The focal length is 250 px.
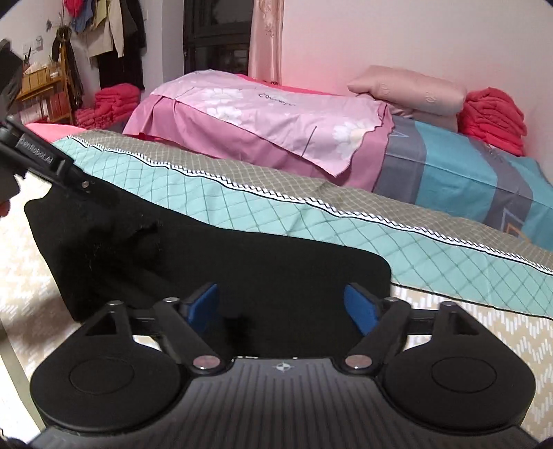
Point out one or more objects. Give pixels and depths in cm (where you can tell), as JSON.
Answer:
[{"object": "teal quilt", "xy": [311, 228], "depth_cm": 28.2}, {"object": "bed", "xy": [509, 323]}]

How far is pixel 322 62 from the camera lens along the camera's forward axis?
1124 millimetres

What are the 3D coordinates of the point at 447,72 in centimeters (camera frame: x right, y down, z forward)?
(75.6, -69.7, 85.2)

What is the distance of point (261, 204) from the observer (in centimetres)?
31.5

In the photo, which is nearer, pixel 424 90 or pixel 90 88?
pixel 424 90

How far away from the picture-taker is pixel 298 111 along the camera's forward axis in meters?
0.779

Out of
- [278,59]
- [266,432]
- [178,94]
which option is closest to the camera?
[266,432]

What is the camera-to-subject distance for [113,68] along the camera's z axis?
1454mm

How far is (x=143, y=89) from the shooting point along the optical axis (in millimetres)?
1707

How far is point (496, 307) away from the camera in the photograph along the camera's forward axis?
0.186 meters

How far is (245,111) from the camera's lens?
31.04 inches

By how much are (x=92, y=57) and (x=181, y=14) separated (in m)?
0.804

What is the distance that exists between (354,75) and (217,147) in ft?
2.560

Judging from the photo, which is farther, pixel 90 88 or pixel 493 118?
pixel 90 88

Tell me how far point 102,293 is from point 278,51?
1.437 meters

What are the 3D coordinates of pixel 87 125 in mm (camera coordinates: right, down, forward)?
(-1418, -712, 1370)

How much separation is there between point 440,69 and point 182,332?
1.324 metres

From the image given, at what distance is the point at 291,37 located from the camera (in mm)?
1109
